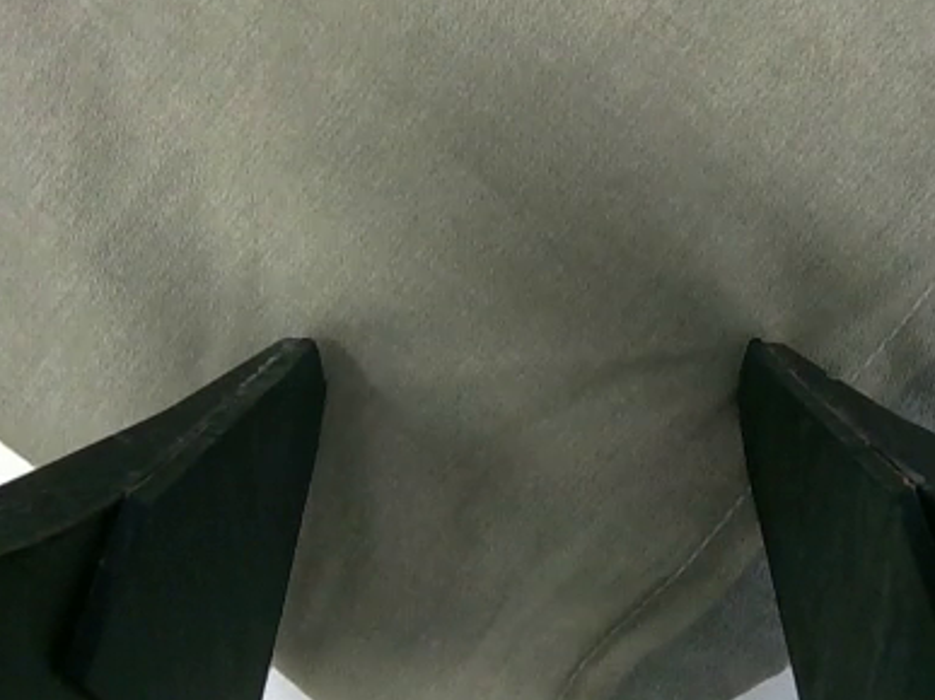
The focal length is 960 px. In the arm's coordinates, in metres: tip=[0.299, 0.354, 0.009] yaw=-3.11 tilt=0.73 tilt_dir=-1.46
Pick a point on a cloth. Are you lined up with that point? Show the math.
Cloth: at (530, 27)
Spot straight below the gripper: (525, 361)
Gap right in the image ≈ 0.002 m
Gap up in the image ≈ 0.051 m
Image right, in the arm's axes = (cos(yaw), sin(yaw)) = (cos(-3.11), sin(-3.11)) = (-1.000, -0.032)
Image up, in the arm's axes = (-sin(yaw), cos(yaw)) = (0.032, -1.000)
Move = gap right × image right + gap up × image up = 0.002 × (-1.000, -0.032) + 0.051 × (0.032, -1.000) = (0.000, -0.051) m
Goal = tip + move = (0.299, 0.354) + (0.000, -0.051) = (0.299, 0.303) m
Distance to move = √(0.000² + (-0.051)²) = 0.051 m
Lined up (within 0.02 m)? 0.051 ≥ 0.02, so no
